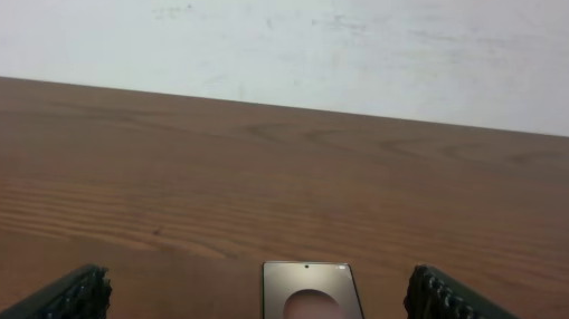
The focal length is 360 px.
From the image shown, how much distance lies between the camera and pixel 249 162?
0.449 metres

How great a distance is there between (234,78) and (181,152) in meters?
0.201

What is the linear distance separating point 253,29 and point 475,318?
546 mm

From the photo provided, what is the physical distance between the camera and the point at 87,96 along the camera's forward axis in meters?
0.554

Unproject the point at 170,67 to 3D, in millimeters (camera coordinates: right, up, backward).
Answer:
(-189, 152, -587)

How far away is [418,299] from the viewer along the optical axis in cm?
9.7

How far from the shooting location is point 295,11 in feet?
1.798

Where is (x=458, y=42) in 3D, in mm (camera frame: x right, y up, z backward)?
(271, 182, -580)

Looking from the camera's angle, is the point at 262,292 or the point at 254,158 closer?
the point at 262,292

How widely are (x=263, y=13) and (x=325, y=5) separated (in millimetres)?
94

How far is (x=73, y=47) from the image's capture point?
56.4 centimetres

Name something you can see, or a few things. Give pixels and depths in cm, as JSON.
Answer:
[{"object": "pale wall", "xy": [291, 23], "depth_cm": 55.8}]

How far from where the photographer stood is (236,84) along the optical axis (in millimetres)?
606

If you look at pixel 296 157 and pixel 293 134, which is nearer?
pixel 296 157

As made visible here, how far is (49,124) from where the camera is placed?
470 millimetres

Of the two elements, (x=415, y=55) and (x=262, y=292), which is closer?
(x=262, y=292)

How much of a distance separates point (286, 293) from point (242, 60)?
1.323 feet

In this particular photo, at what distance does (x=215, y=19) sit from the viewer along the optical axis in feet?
1.804
